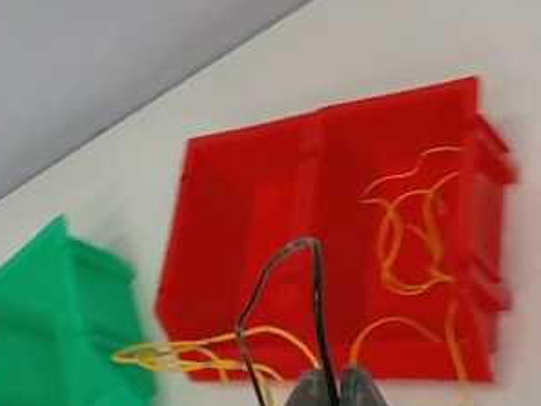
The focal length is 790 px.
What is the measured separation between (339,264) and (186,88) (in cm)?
31.9

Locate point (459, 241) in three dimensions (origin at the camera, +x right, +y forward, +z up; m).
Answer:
(0.108, 0.437, -0.022)

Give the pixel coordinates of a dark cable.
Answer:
(317, 283)

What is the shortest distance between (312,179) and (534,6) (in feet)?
0.696

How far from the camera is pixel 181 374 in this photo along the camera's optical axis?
637 mm

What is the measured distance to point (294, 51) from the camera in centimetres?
70.7

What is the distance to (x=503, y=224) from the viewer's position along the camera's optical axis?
1.678ft

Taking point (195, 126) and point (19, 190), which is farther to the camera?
point (19, 190)

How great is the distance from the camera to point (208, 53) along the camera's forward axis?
0.783 m

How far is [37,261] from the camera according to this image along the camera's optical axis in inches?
27.27

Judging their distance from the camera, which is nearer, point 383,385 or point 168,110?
point 383,385

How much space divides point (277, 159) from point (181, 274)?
0.111 m

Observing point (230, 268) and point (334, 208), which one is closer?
point (334, 208)

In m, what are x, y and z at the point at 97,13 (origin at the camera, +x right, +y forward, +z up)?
(-0.150, 0.735, 0.165)

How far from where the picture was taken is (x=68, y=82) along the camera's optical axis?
0.797 metres

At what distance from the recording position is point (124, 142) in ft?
2.646

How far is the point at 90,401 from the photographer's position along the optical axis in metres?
0.685

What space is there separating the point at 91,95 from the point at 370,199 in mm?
367
